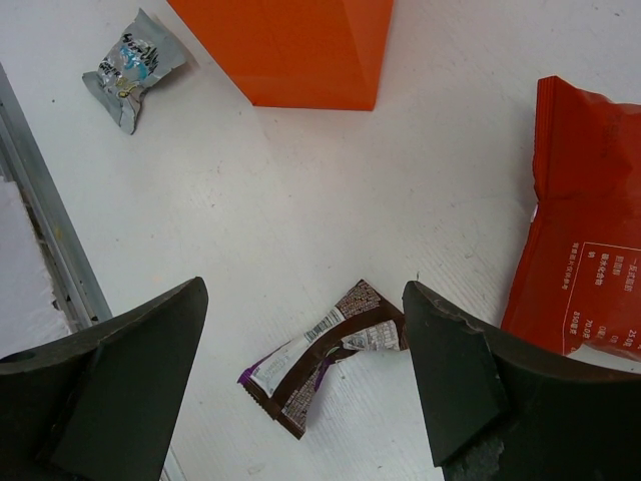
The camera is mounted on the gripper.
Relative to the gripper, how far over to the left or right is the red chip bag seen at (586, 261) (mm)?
Right 151 mm.

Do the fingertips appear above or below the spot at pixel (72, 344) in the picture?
Above.

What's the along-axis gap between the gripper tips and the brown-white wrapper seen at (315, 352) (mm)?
About 32 mm.

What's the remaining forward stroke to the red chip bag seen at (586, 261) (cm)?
About 4.7 cm.

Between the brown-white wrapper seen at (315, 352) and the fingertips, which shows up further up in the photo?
The fingertips.

